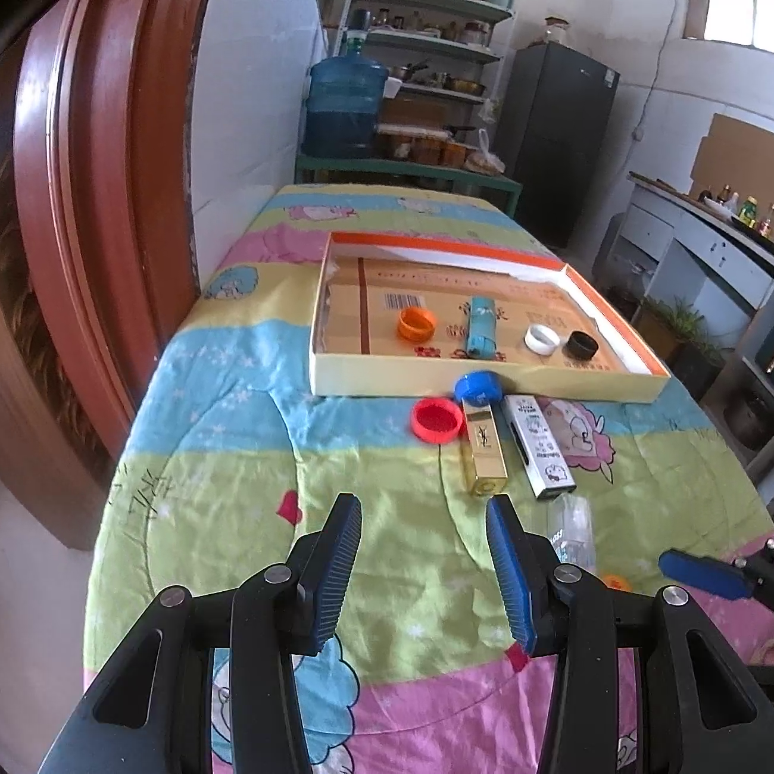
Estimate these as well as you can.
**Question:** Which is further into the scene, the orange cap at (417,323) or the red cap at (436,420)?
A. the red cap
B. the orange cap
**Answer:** B

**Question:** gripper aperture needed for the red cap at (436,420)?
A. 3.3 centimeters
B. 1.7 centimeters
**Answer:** A

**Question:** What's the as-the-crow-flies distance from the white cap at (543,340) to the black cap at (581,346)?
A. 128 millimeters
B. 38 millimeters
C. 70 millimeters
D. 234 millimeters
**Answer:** B

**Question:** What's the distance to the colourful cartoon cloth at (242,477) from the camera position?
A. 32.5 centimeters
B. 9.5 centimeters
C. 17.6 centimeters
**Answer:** C

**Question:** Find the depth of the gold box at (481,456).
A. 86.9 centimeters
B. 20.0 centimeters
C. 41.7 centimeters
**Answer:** B

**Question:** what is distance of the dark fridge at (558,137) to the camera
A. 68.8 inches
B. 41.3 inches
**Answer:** A

